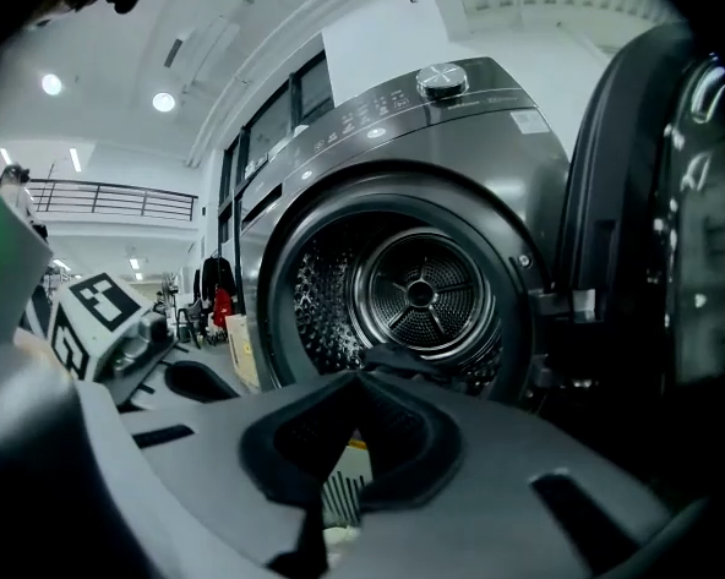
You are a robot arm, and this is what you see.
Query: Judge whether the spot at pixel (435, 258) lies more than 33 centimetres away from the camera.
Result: Yes
